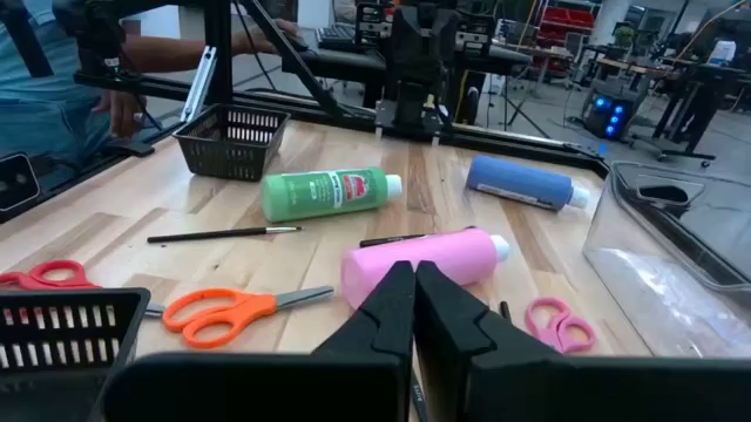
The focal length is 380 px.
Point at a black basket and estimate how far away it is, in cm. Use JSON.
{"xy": [243, 151], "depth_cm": 44.6}
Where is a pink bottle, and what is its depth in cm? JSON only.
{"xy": [465, 252], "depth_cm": 33.3}
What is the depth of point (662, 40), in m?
3.866
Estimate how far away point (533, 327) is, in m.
0.319
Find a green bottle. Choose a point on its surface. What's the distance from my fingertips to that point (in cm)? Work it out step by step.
Where the fingertips would meet: at (412, 276), depth ≈ 10.9 cm
Green bottle: at (313, 194), depth ≈ 39.6 cm
Ahead = object depth − fingertip depth = 39.6 − 10.9 = 28.7 cm
Right of the fingertips ≈ -7.5 cm
Down from the fingertips ≈ -3.7 cm
Distance = √(ahead² + right² + down²) = √(28.7² + (-7.5)² + (-3.7)²) = 29.9 cm
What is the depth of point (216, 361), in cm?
3.5
